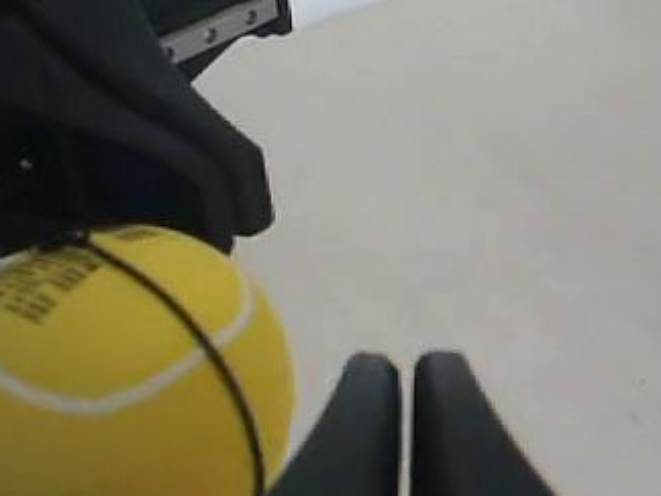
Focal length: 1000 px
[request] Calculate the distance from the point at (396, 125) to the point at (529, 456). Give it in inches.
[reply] Estimated: 13.8 inches.
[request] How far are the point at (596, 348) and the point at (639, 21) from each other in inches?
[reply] I'd say 17.5 inches.
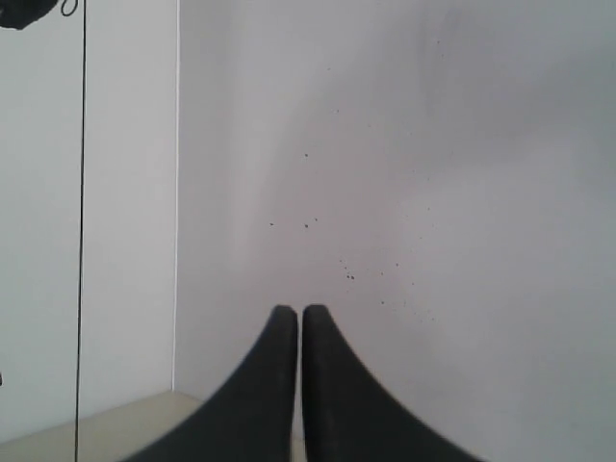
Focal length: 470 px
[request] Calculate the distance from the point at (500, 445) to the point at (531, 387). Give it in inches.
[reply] Estimated: 4.0 inches.
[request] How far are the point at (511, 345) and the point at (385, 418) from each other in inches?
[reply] I'd say 26.8 inches.
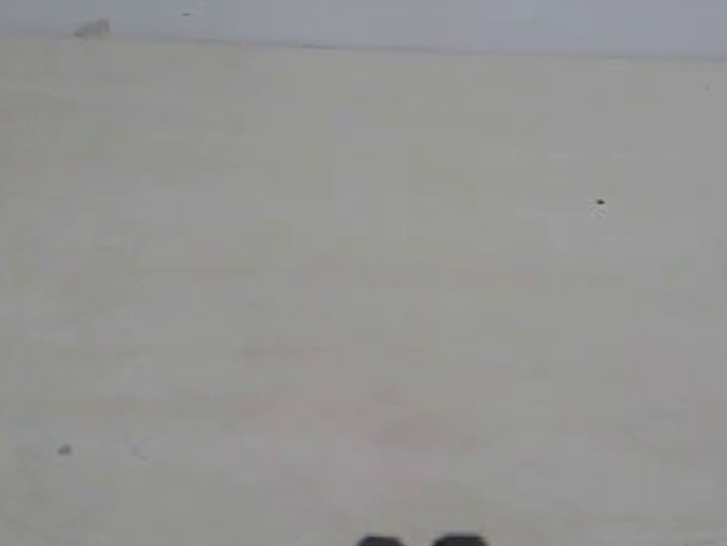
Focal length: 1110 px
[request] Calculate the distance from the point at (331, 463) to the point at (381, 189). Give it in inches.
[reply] Estimated: 7.4 inches.
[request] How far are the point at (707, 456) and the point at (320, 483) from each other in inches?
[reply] I'd say 5.1 inches.
